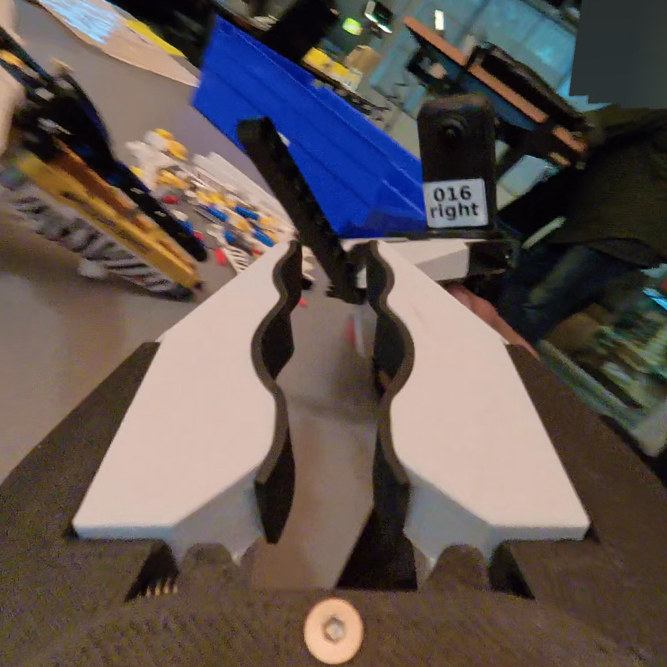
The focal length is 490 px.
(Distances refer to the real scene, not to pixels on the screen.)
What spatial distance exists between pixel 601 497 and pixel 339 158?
47.6 cm

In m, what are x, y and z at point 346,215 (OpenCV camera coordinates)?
(0.014, -0.129, 0.508)

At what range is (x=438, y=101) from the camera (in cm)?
28.2

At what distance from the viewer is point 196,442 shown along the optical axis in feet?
0.253

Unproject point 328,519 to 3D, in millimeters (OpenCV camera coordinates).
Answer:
(-2, 76, 215)

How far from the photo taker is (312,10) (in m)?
2.199

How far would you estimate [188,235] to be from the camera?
24.3 centimetres

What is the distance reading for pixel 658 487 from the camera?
0.070 metres

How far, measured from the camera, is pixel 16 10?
470 millimetres

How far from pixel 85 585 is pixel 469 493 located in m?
0.049

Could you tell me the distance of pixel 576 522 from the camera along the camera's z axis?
0.217ft

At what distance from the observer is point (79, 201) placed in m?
0.196

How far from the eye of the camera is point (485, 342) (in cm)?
9.5

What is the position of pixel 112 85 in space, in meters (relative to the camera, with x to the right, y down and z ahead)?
(-0.216, -0.249, 0.471)
